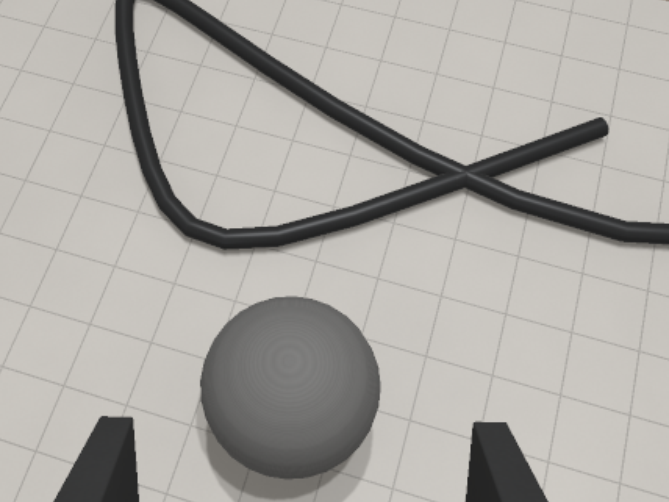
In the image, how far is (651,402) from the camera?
218mm

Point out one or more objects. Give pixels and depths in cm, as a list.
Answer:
- ball (289, 387): 17.3 cm

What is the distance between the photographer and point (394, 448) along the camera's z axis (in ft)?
0.691

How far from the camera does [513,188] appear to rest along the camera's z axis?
23.6 cm

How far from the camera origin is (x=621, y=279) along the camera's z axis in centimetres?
23.2

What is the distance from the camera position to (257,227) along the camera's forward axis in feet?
0.752

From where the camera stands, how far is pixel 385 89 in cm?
25.6
